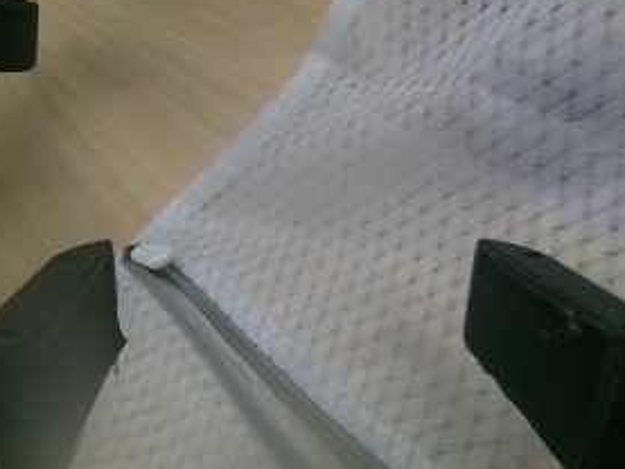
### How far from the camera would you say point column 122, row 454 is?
15.0 cm

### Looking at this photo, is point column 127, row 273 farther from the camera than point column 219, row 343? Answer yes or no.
Yes

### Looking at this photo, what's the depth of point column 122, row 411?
15.7 cm

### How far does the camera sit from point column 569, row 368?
7.5 cm

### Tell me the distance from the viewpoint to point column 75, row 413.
7.4 cm

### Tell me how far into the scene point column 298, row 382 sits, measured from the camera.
14.4 cm

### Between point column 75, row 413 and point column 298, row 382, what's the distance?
7.9 cm

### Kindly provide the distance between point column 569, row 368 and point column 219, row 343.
10.8 cm

